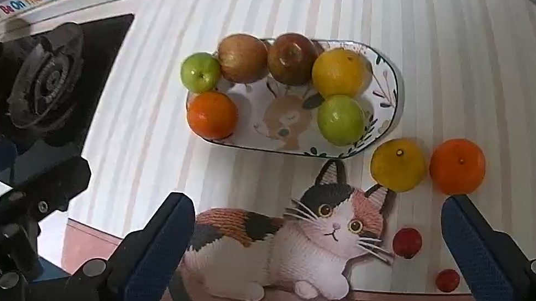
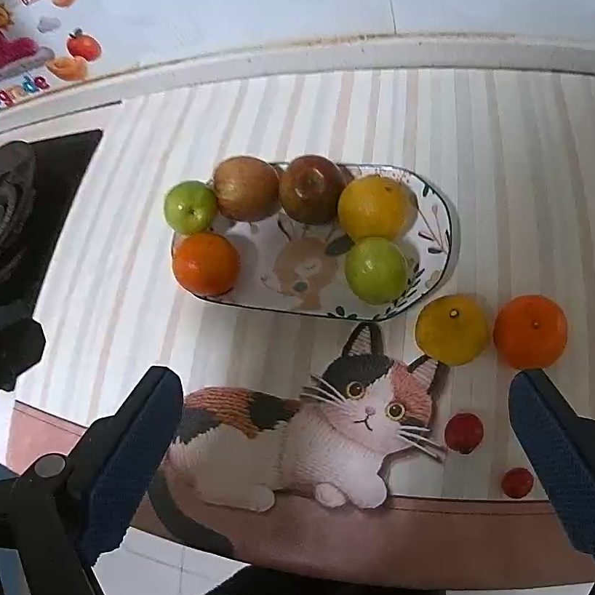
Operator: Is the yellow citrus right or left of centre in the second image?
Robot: right
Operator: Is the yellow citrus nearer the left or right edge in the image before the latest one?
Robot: right
